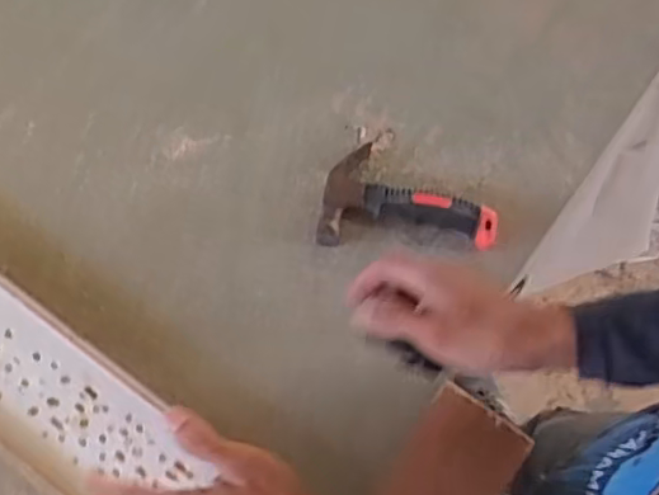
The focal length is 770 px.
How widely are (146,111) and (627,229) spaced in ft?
3.06

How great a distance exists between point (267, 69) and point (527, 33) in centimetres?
27.4

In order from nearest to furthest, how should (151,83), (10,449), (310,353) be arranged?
(10,449)
(310,353)
(151,83)

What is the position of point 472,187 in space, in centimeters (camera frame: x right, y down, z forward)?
(13.3, -5.6, 73.2)

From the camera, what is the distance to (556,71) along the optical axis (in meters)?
0.81

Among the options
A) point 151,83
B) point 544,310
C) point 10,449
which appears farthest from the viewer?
point 151,83

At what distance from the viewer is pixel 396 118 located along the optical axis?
0.77 m

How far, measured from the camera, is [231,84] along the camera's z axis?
77.5cm

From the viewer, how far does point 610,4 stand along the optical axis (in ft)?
2.73

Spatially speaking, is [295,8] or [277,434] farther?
[295,8]

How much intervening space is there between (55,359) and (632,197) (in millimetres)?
1050

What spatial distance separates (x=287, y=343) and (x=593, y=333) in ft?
0.90

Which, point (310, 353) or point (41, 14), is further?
point (41, 14)

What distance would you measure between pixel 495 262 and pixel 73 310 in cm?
37.7

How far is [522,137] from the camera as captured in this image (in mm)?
766

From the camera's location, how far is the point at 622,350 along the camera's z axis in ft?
1.63

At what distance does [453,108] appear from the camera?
0.78 metres

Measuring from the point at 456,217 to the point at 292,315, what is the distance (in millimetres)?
170

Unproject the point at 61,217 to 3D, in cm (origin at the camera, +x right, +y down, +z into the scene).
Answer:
(-24.6, -2.8, 69.7)

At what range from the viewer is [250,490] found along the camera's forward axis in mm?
493

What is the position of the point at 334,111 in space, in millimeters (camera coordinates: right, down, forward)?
(4, -132, 761)

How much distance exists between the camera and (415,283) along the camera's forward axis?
0.53 m

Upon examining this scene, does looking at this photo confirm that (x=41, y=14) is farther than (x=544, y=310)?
Yes
